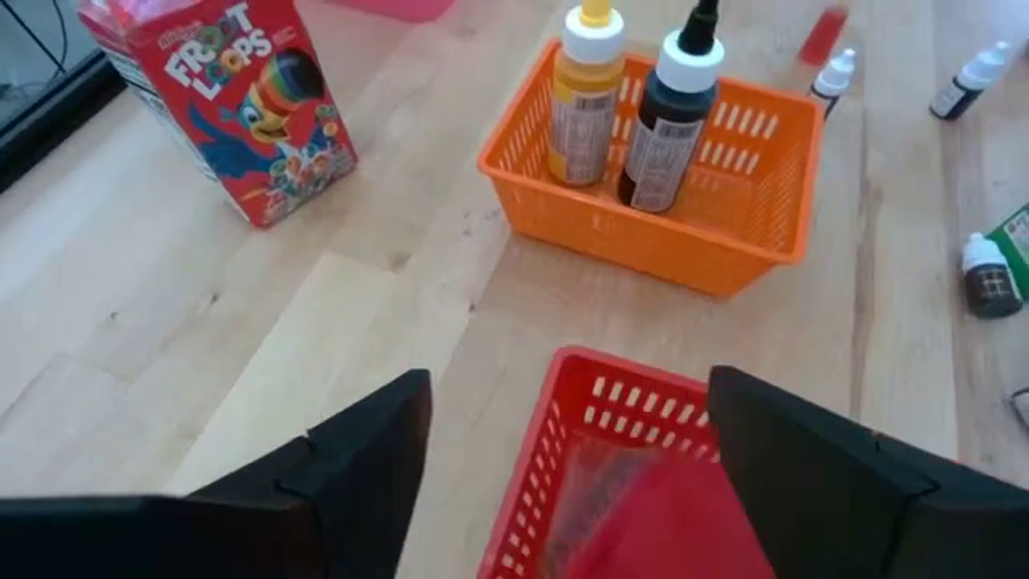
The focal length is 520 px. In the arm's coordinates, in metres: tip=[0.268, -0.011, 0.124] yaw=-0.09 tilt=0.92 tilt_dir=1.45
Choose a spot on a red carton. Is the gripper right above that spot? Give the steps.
Red carton: pixel (213, 57)
Spot straight below the gripper: (537, 480)
Error right in the image ≈ -0.143 m
Error up in the image ≈ 0.167 m
Image right, in the arm's axes = (cos(yaw), sin(yaw)) = (cos(-0.09), sin(-0.09)) = (0.996, -0.090)
Image up, in the arm's axes = (-sin(yaw), cos(yaw)) = (0.090, 0.996)
Move = error right × image right + error up × image up = -0.143 × (0.996, -0.090) + 0.167 × (0.090, 0.996) = (-0.127, 0.179) m
New position = tip + move = (0.268, -0.011) + (-0.127, 0.179) = (0.141, 0.168) m
Length of the move = √((-0.127)² + 0.179²) = 0.219 m
Lined up (within 0.02 m)? 0.219 ≥ 0.02, so no
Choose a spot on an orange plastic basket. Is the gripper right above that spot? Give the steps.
Orange plastic basket: pixel (742, 198)
Spot straight below the gripper: (537, 480)
Error right in the image ≈ 0.127 m
Error up in the image ≈ 0.172 m
Image right, in the arm's axes = (cos(yaw), sin(yaw)) = (cos(-0.09), sin(-0.09)) = (0.996, -0.090)
Image up, in the arm's axes = (-sin(yaw), cos(yaw)) = (0.090, 0.996)
Move = error right × image right + error up × image up = 0.127 × (0.996, -0.090) + 0.172 × (0.090, 0.996) = (0.142, 0.160) m
New position = tip + move = (0.268, -0.011) + (0.142, 0.160) = (0.410, 0.149) m
Length of the move = √(0.142² + 0.160²) = 0.214 m
Lined up (within 0.02 m)? 0.214 ≥ 0.02, so no
